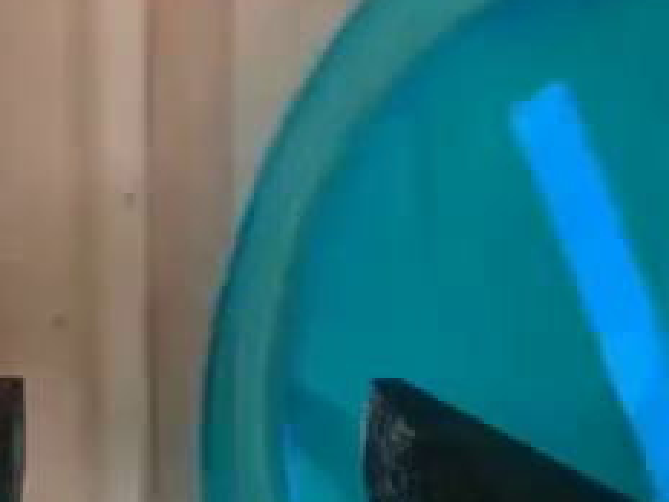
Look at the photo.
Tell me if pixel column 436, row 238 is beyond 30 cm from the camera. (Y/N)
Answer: N
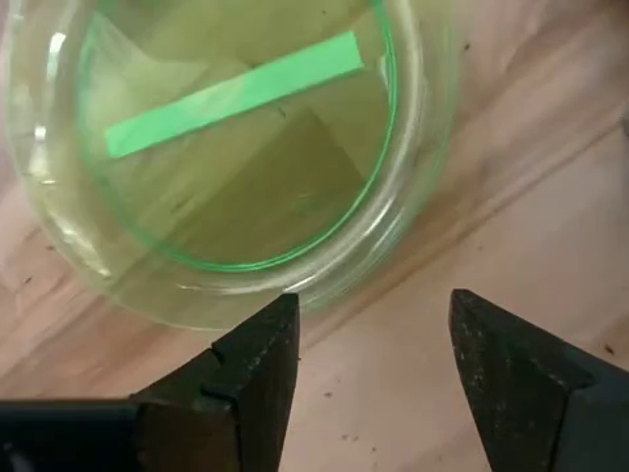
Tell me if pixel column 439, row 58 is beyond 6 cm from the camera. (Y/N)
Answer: Y
